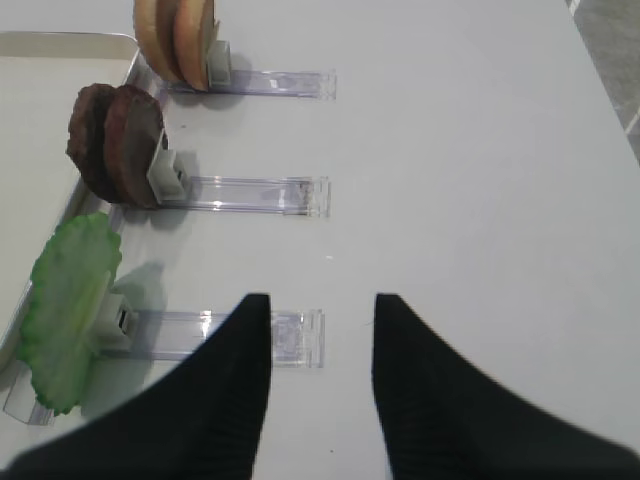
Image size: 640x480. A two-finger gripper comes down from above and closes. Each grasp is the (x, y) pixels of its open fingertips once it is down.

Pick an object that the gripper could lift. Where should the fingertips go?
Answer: [[29, 268], [122, 262]]

